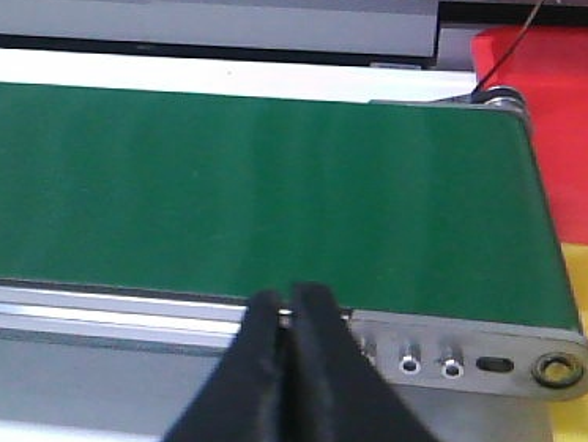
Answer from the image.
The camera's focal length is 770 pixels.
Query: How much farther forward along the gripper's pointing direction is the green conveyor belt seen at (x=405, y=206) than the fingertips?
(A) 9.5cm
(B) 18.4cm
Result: B
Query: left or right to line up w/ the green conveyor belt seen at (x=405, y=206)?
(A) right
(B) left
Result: A
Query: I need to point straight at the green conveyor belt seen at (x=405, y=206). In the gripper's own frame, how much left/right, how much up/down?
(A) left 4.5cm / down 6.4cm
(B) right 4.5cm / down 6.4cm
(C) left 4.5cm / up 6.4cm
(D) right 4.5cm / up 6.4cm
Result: B
